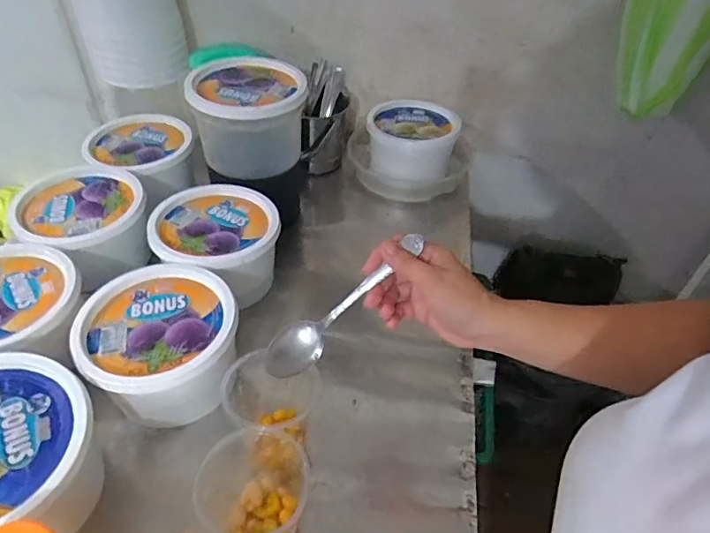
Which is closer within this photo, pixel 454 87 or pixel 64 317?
pixel 64 317

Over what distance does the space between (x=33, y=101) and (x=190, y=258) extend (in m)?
1.072

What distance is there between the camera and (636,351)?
0.398m

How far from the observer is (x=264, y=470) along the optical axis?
50.9cm

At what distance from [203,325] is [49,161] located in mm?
1265

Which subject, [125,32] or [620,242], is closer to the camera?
[125,32]

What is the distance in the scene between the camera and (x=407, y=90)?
113.4 cm

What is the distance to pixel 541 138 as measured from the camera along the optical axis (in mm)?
1135

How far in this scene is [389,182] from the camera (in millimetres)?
989

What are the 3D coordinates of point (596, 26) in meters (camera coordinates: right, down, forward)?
(0.454, -0.450, 0.928)

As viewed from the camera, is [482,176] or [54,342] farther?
[482,176]

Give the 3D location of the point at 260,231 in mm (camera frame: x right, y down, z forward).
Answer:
(-132, -48, 685)

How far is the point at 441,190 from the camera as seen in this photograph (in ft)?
3.242

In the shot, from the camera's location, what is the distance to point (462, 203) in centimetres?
99.6

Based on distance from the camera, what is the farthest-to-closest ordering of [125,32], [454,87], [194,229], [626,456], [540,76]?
[454,87] > [540,76] > [125,32] > [194,229] > [626,456]

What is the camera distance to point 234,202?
74.5cm

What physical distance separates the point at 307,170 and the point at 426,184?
240 millimetres

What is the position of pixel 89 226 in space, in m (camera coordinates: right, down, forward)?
(-0.368, -0.056, 0.686)

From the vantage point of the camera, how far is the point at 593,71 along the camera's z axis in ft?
3.274

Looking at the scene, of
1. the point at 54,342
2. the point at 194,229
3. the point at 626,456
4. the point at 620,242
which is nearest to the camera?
the point at 626,456

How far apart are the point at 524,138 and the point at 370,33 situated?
16.95 inches

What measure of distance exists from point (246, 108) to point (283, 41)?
0.458 metres

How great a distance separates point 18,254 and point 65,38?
78.7 cm
